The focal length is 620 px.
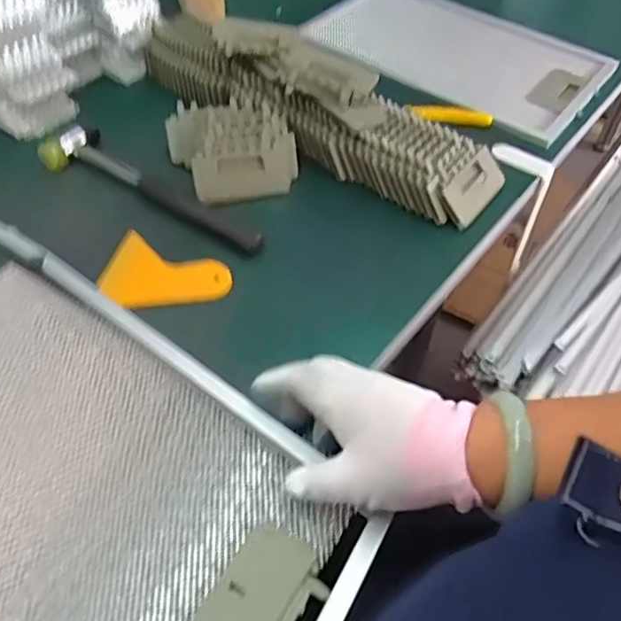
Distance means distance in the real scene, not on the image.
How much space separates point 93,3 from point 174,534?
52.5 centimetres

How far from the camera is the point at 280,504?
1.286 ft

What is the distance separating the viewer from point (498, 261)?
4.532ft

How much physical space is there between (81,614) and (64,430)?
12.5 cm

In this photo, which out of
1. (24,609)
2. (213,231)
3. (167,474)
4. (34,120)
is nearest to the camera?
(24,609)

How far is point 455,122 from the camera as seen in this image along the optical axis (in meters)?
0.664

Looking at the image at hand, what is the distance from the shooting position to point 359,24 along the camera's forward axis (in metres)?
0.930

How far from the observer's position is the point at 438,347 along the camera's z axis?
4.546 ft

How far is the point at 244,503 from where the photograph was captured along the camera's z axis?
395 millimetres

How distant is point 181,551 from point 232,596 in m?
0.044

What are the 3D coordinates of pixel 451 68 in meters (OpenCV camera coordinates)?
(0.207, -0.356, 0.911)

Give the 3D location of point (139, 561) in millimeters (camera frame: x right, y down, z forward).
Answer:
(-102, 150, 373)

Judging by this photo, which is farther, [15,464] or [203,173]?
[203,173]

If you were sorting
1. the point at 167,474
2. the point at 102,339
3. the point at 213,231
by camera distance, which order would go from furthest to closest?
the point at 213,231 → the point at 102,339 → the point at 167,474

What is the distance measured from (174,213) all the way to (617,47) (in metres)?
1.165

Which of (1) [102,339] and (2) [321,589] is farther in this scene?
(1) [102,339]

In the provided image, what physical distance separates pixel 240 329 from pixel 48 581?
0.238m

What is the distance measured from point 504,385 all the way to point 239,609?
377 mm

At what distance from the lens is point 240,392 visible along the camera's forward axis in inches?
16.55

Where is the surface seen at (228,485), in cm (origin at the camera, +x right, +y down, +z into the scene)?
(-5.3, 11.3, 40.2)

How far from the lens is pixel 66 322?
47.4cm

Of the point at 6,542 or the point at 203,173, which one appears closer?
the point at 6,542

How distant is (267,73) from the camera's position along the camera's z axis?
591 mm
